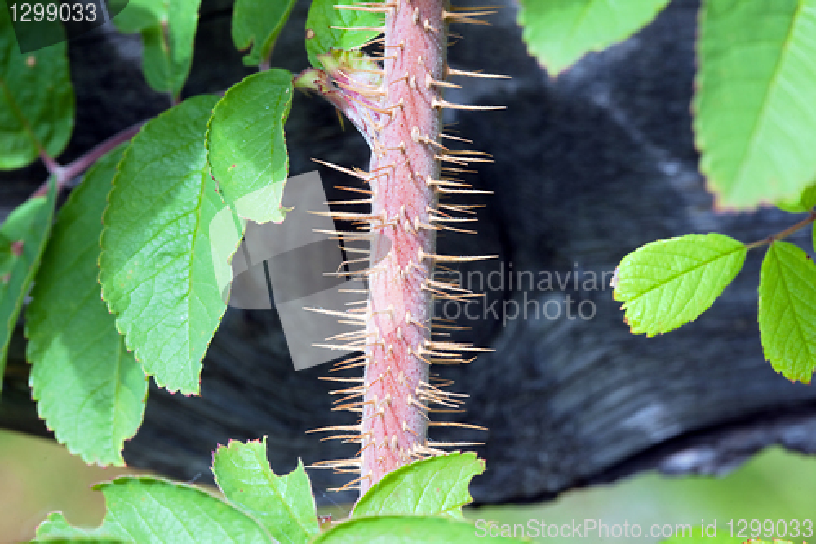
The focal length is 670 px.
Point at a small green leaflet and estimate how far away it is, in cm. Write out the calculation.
Location: (82, 334)
Edge pixels: (85, 177), (92, 461)
Apparent span = √((92 − 85)² + (461 − 177)²) = 284 px
True span ≈ 3.8 cm
Distance from the camera = focal length × true span ÷ apparent span = 670 × 3.8 ÷ 284 = 9.0 cm
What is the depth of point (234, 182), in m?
0.069
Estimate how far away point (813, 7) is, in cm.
4.4
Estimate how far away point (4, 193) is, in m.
0.121
